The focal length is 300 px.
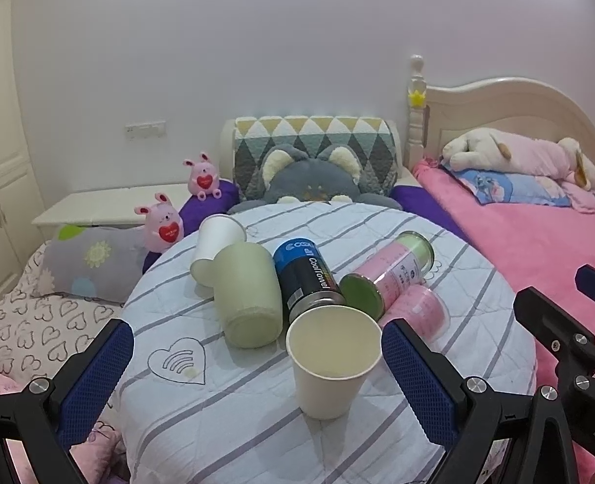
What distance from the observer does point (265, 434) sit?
0.215 metres

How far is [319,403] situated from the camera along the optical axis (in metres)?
0.209

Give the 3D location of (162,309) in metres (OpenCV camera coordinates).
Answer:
(-0.165, 0.084, 0.339)

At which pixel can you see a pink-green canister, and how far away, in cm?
(389, 272), 31.8 cm

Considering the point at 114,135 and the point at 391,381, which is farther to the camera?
the point at 114,135

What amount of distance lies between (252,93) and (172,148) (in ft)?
1.537

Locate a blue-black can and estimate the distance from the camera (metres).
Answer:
(304,275), 0.319 metres

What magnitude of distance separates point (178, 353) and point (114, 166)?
4.754 ft

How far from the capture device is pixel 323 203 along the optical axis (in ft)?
1.996

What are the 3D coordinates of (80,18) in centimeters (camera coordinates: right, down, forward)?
(-102.9, -112.8, 89.2)

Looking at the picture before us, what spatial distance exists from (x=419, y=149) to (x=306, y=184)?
0.621 m

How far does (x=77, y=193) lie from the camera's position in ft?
4.667

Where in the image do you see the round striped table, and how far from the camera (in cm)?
[243,426], 22.0 cm

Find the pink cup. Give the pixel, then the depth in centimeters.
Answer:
(421, 309), 27.1 centimeters

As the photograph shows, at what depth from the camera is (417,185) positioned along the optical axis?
109.2 centimetres

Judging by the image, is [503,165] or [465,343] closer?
[465,343]

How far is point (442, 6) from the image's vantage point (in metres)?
0.921

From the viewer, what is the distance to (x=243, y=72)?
44.36 inches

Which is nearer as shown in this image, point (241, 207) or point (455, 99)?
point (241, 207)

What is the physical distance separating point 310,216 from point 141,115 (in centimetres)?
114.8

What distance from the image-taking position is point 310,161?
3.412 ft

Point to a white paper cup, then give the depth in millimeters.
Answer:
(331, 360), 244 millimeters

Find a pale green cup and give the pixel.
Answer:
(248, 292)
